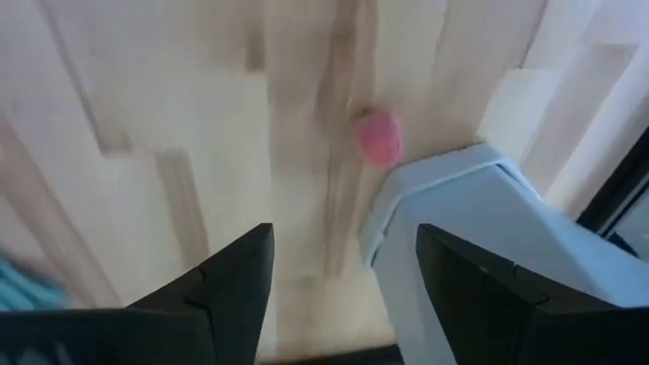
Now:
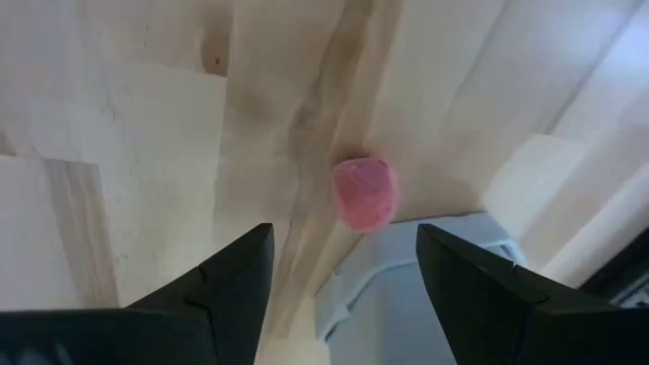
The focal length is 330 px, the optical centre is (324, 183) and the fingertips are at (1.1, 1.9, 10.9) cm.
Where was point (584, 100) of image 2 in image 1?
[546, 32]
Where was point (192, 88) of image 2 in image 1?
[242, 83]
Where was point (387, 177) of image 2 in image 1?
[393, 123]
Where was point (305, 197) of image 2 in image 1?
[336, 151]
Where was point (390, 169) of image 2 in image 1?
[394, 117]
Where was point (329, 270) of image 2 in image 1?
[366, 209]
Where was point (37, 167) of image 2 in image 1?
[149, 160]
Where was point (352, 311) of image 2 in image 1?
[387, 236]
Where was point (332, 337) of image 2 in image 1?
[375, 261]
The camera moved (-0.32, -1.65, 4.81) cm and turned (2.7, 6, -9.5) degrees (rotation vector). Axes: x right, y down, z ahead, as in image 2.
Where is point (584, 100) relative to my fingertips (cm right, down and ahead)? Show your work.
Match in image 1: (546, 32)
Lens distortion: small
Without the rotation = (546, 32) rotated by (-2.7, -6, 9.5) degrees = (514, 92)
Parallax in x = 514 − 584 = -70 px
Pixels from centre = 514 − 324 = 190 px
Depth = (focal length × move right − pixels from centre × move ahead) / parallax = (330 × (-0.32) − 190 × 4.81) / (-70) = (-105.6 − 913.9) / (-70) = -1019.5 / (-70) = 14.6 cm
Right of the camera ≈ 11.7 cm
Down from the camera ≈ -3.7 cm
From the fingertips = (right, down, depth) − fingertips = (11.7, -3.7, 14.6) − (1.1, 1.9, 10.9) = (10.6, -5.6, 3.7) cm
If I closed now, would that point be between the fingertips? no
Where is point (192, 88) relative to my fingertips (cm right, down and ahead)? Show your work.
Match in image 1: (242, 83)
Lens distortion: small
Without the rotation = (242, 83) rotated by (-2.7, -6, 9.5) degrees = (223, 82)
Parallax in x = 223 − 192 = 31 px
Pixels from centre = 223 − 324 = -101 px
Depth = (focal length × move right − pixels from centre × move ahead) / parallax = (330 × (-0.32) − (-101) × 4.81) / 31 = (-105.6 − (-485.81)) / 31 = 380.21 / 31 = 12.3 cm
Right of the camera = (x − centre x) × depth / focal length = (192 − 324) × 12.3 / 330 = -4.9 cm
Down from the camera = (y − centre y) × depth / focal length = (88 − 183) × 12.3 / 330 = -3.5 cm
From the fingertips = (right, down, depth) − fingertips = (-4.9, -3.5, 12.3) − (1.1, 1.9, 10.9) = (-6.0, -5.4, 1.4) cm
If I closed now, would that point be between the fingertips? no
